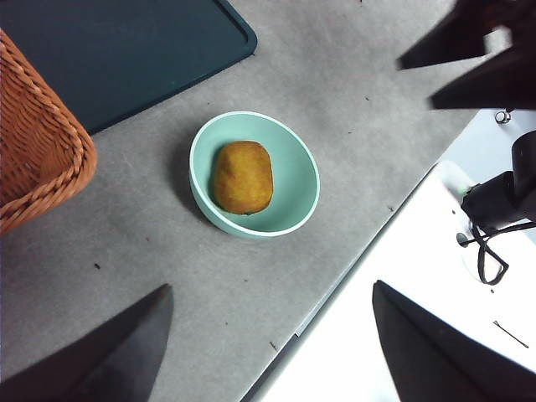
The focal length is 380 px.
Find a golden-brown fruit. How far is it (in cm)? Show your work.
Location: (243, 177)
Edges: (243, 141), (243, 213)
Size in the image = 213 - 141 = 72 px
Actual size ≈ 6.8 cm
Distance = focal length * actual size / size in the image = 380 * 6.8 / 72 = 35.9 cm
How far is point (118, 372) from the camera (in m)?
0.088
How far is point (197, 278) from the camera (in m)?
0.326
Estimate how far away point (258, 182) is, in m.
0.343
